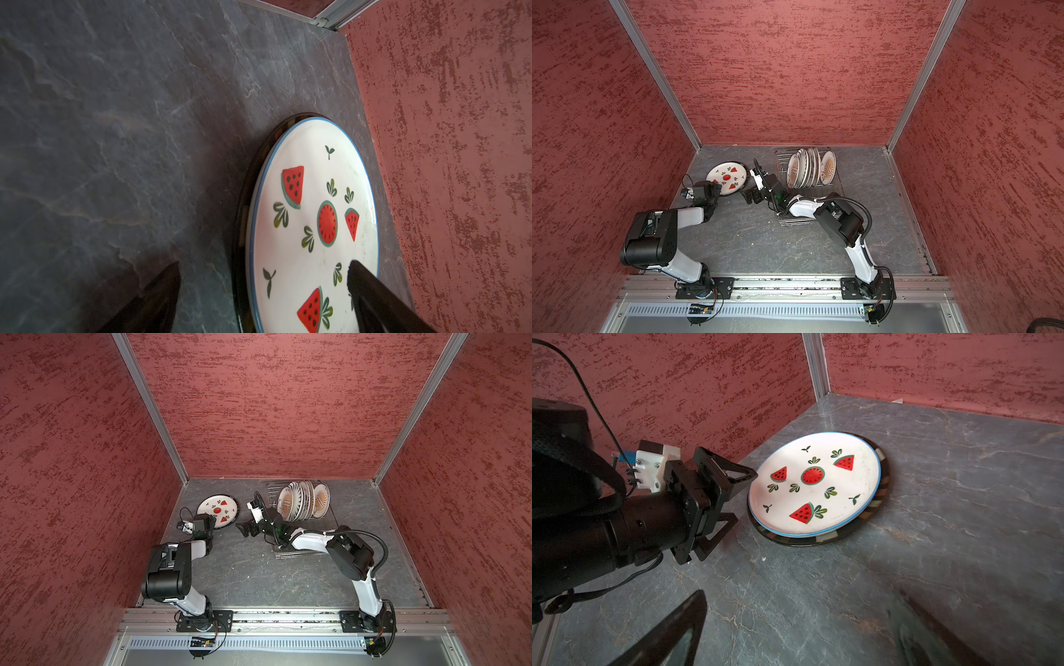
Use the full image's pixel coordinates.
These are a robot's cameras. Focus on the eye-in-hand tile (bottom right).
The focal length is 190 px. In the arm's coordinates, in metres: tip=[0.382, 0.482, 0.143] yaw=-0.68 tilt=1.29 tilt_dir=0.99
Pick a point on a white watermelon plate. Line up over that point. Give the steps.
White watermelon plate: at (814, 483)
Spot straight below the gripper: (835, 648)
Error right in the image ≈ 0.003 m
Error up in the image ≈ 0.187 m
Image right, in the arm's axes = (cos(yaw), sin(yaw)) = (cos(-0.68), sin(-0.68)) = (0.778, -0.629)
Image up, in the arm's axes = (-sin(yaw), cos(yaw)) = (0.629, 0.778)
Move = error right × image right + error up × image up = 0.003 × (0.778, -0.629) + 0.187 × (0.629, 0.778) = (0.120, 0.144) m
Goal = tip + move = (0.382, 0.482) + (0.120, 0.144) = (0.502, 0.626) m
Distance to move = √(0.120² + 0.144²) = 0.187 m
Already lined up (within 0.02 m)? 0.187 ≥ 0.02, so no
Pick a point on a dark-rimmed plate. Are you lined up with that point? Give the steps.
Dark-rimmed plate: at (882, 489)
Spot straight below the gripper: (835, 648)
Error right in the image ≈ 0.089 m
Error up in the image ≈ 0.146 m
Image right, in the arm's axes = (cos(yaw), sin(yaw)) = (cos(-0.68), sin(-0.68)) = (0.778, -0.629)
Image up, in the arm's axes = (-sin(yaw), cos(yaw)) = (0.629, 0.778)
Move = error right × image right + error up × image up = 0.089 × (0.778, -0.629) + 0.146 × (0.629, 0.778) = (0.161, 0.058) m
Goal = tip + move = (0.382, 0.482) + (0.161, 0.058) = (0.543, 0.540) m
Distance to move = √(0.161² + 0.058²) = 0.171 m
Lined up (within 0.02 m)? 0.171 ≥ 0.02, so no
